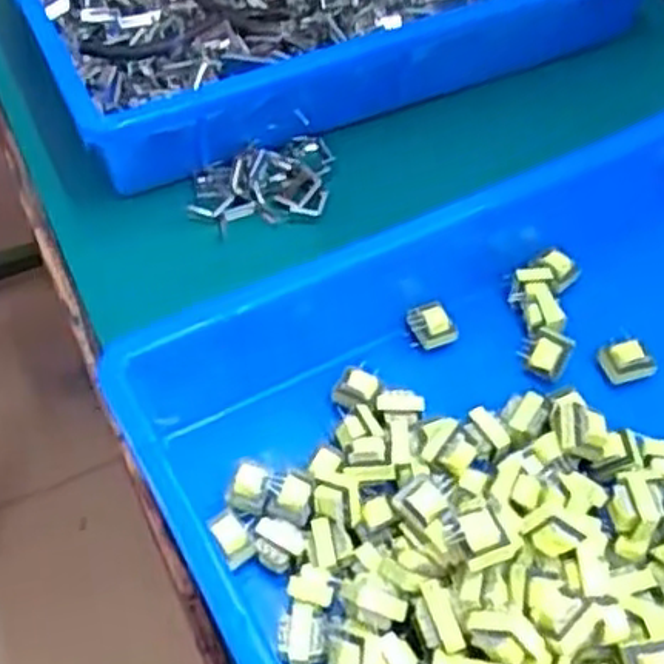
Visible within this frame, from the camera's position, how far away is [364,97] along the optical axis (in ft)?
1.681

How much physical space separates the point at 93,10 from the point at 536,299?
309 millimetres

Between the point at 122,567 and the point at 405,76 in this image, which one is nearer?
the point at 405,76

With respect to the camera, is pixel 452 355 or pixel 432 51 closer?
pixel 452 355

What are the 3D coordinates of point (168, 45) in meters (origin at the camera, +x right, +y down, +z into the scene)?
(-0.089, -0.157, 0.484)

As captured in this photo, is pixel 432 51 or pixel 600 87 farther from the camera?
pixel 600 87

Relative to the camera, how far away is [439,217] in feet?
1.304

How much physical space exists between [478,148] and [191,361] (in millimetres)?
298

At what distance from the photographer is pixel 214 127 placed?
0.478 m

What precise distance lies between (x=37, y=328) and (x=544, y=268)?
3.389 ft

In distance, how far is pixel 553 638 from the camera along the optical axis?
31.2 centimetres

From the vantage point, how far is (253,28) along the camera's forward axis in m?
0.489

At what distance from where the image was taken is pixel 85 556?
1.161 metres

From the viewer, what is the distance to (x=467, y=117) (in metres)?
0.571

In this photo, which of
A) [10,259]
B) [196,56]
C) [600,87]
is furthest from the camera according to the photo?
[10,259]

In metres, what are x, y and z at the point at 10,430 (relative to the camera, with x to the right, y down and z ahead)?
(-0.476, 0.146, 1.317)

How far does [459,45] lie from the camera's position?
1.663 feet

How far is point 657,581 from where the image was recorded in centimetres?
35.1

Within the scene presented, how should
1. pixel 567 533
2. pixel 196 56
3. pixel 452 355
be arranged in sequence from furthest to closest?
pixel 196 56, pixel 452 355, pixel 567 533

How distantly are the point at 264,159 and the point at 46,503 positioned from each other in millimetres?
809

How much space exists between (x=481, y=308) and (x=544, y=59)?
204mm

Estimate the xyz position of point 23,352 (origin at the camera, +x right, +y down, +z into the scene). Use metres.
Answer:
(-0.454, 0.030, 1.309)

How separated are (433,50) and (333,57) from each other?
0.066m
